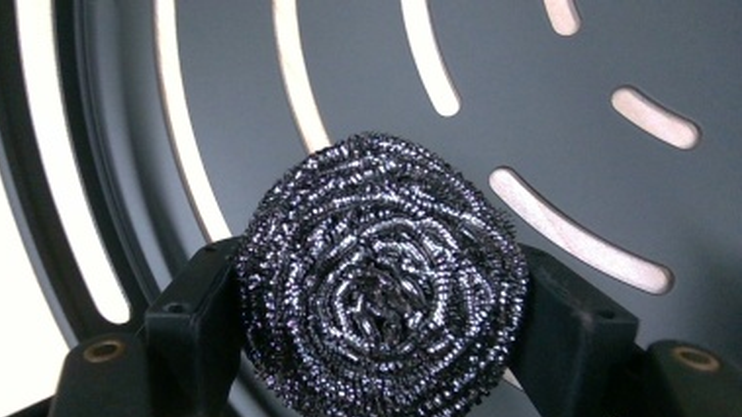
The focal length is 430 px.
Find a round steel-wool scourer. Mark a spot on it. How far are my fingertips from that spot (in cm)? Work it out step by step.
Where the fingertips would meet: pixel (359, 259), depth ≈ 11.2 cm
Round steel-wool scourer: pixel (382, 273), depth ≈ 6.4 cm
Forward = object depth − fingertip depth = 6.4 − 11.2 = -4.8 cm
Right of the fingertips ≈ 0.0 cm
Down from the fingertips ≈ -0.1 cm
Total distance = √(forward² + right² + down²) = √((-4.8)² + 0.0² + (-0.1)²) = 4.8 cm
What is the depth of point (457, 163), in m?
0.127
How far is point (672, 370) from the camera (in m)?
0.058
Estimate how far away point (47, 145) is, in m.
0.147
